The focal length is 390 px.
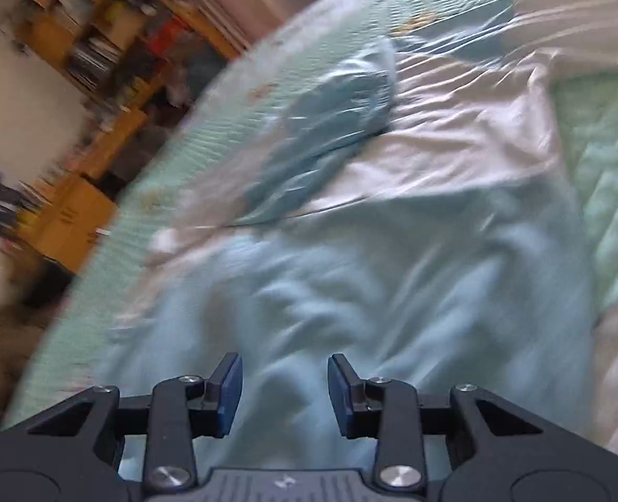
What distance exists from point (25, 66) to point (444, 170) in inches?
110.89

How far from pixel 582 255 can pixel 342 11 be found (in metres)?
1.005

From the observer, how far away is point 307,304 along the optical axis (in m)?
0.252

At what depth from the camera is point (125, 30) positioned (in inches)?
76.55

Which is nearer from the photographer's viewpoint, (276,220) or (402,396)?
(402,396)

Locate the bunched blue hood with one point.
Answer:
(334, 105)

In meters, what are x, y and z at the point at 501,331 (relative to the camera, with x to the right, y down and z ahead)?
(0.084, 0.034, 0.154)

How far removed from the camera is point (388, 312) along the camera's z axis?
206 millimetres

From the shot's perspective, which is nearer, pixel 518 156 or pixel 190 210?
pixel 518 156

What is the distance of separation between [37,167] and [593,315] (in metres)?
2.447

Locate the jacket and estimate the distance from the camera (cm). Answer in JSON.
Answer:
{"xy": [392, 263], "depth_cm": 22.8}

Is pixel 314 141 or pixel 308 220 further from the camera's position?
pixel 314 141

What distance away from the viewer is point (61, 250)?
4.484 feet

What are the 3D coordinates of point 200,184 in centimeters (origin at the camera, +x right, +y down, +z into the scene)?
(-18.0, -11.3, 63.9)

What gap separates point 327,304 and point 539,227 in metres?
0.132

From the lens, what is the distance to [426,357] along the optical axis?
172 millimetres

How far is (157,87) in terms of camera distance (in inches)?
84.63

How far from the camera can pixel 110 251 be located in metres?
0.816

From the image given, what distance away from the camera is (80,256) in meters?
1.431
